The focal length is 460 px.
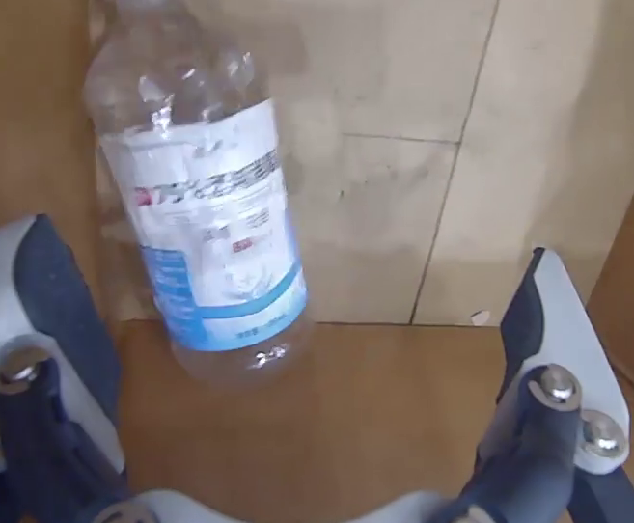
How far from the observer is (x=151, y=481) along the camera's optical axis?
0.619 feet

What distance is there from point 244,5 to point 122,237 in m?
0.128

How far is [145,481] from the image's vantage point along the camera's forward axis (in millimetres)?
189

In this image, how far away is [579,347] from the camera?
0.322 ft

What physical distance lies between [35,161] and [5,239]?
0.221 ft

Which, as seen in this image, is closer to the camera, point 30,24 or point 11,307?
point 11,307

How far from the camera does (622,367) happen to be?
28.1 cm

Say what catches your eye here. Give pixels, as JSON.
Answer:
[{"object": "clear plastic bottle", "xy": [200, 172]}]

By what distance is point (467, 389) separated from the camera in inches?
9.97

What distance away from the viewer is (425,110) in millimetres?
224

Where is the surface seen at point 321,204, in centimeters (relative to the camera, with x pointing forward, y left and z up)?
(24.0, -0.3, 3.0)

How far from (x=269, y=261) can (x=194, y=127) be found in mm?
60

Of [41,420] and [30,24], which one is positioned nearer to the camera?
[41,420]

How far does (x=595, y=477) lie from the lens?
3.25 inches

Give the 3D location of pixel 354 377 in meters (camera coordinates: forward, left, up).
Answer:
(0.248, -0.020, -0.061)

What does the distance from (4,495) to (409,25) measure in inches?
8.54

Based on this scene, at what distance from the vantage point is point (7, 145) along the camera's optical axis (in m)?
0.130
